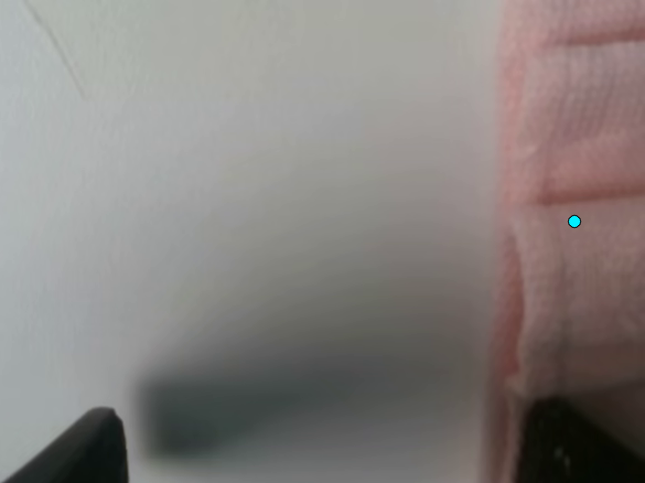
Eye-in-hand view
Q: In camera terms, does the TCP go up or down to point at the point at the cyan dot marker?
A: It has to go up to point at the point at the cyan dot marker.
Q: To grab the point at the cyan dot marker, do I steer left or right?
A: The point at the cyan dot marker? right.
